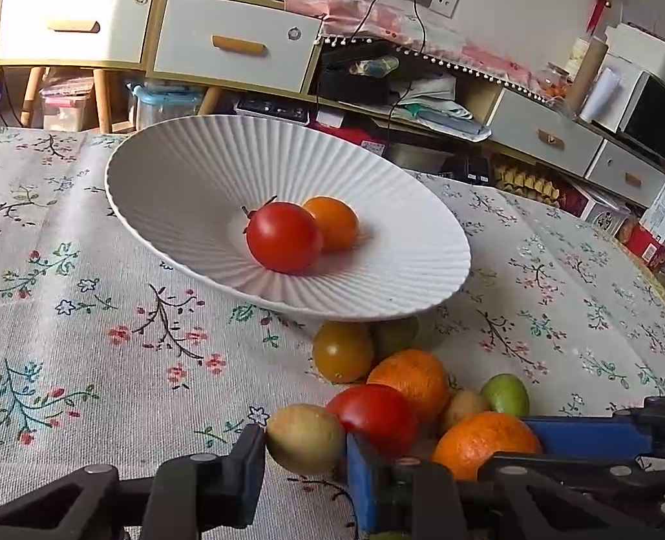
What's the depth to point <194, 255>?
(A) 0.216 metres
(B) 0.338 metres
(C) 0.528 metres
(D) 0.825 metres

A

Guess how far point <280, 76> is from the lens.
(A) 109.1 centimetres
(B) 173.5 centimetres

A

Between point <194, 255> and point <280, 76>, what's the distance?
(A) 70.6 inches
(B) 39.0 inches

B

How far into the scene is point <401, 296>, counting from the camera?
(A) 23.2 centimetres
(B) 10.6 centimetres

A

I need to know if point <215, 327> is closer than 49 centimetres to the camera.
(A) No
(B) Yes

B

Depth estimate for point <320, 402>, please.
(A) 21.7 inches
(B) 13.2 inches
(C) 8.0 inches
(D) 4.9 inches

C

